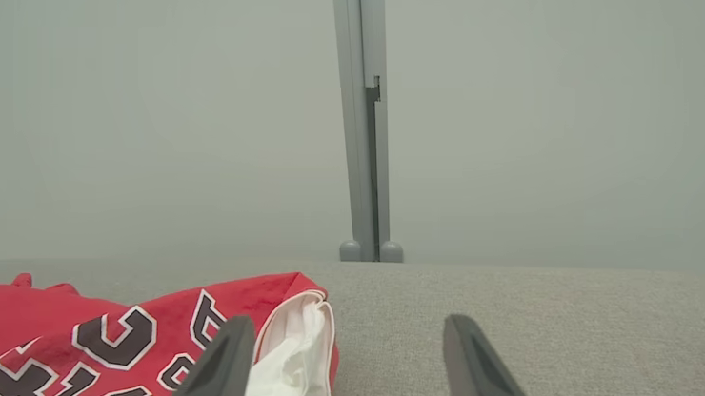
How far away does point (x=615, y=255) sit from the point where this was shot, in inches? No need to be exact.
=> 29 inches
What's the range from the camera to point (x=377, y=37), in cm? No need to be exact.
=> 70 centimetres
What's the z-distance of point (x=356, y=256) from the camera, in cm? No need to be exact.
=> 83 centimetres
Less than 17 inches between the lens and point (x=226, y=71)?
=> no
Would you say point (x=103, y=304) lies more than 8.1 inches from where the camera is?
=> yes
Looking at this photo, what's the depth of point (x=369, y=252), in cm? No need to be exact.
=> 83 centimetres
